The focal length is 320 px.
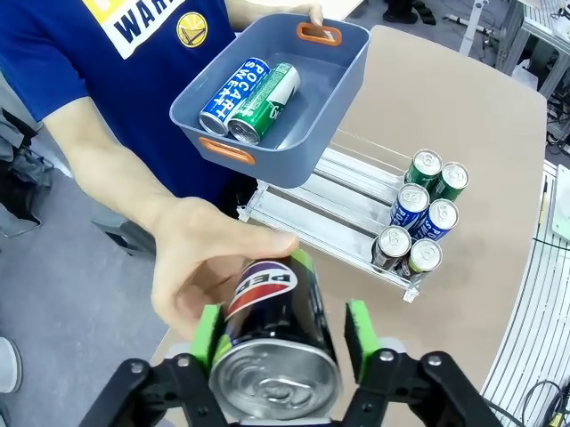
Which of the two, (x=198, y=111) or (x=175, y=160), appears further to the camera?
(x=175, y=160)

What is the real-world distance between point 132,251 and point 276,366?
1.709 meters

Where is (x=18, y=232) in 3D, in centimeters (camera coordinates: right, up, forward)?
(-200.0, -12.6, 178.8)

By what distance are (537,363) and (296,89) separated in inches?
32.98

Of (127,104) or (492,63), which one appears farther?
(492,63)

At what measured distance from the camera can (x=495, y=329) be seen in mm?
508

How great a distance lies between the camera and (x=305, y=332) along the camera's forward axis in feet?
0.384

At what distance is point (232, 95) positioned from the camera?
423 millimetres

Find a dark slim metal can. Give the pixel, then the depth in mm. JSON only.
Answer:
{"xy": [272, 298], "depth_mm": 137}

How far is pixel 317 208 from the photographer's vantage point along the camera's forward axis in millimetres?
648

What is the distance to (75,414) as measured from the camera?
1.273 metres

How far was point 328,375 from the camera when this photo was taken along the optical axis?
11.1 centimetres

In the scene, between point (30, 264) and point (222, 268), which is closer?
point (222, 268)

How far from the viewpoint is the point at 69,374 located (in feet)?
4.509

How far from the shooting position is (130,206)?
11.51 inches

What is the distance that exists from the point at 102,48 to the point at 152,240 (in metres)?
1.155

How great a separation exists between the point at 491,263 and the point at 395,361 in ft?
1.936

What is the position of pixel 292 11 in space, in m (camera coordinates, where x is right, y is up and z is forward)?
(0.010, 0.354, 0.476)
